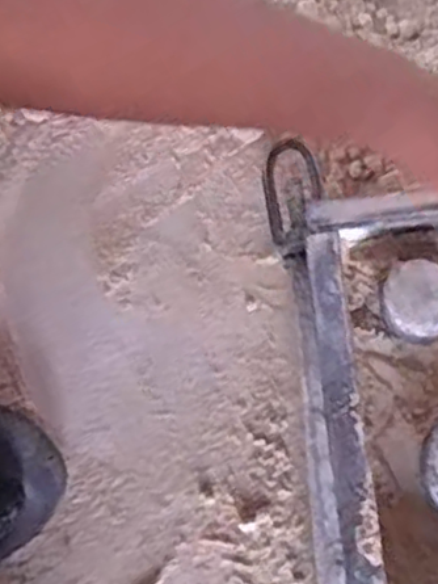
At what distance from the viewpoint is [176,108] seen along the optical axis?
32.6 cm

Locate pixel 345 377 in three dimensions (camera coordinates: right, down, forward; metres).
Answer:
(0.071, 0.046, 0.469)

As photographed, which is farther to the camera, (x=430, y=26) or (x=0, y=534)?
(x=430, y=26)

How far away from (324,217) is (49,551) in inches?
11.15

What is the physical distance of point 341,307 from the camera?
47.6 cm

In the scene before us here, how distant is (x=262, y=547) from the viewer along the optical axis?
0.569 metres

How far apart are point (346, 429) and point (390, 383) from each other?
5.1 cm

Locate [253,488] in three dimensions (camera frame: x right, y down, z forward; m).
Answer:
(0.025, 0.129, 0.578)

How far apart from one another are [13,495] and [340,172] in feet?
1.020

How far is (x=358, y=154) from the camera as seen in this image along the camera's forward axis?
611mm

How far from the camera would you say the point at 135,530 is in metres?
0.580

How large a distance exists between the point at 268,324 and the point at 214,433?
0.082 m

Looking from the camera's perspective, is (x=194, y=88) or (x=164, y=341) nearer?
(x=194, y=88)

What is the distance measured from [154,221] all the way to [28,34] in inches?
14.08

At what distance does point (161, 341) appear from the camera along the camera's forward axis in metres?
0.604

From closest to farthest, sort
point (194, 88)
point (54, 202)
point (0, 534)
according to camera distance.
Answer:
1. point (194, 88)
2. point (0, 534)
3. point (54, 202)

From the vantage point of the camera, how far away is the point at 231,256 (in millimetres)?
612

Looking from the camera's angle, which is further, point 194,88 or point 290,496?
point 290,496

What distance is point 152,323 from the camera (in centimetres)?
60.6

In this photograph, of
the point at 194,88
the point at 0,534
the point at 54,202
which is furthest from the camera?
the point at 54,202

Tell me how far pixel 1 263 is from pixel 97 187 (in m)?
0.086

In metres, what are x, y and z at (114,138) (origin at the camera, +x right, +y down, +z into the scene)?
(-0.079, -0.117, 0.634)

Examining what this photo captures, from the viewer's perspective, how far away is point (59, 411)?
0.596 metres
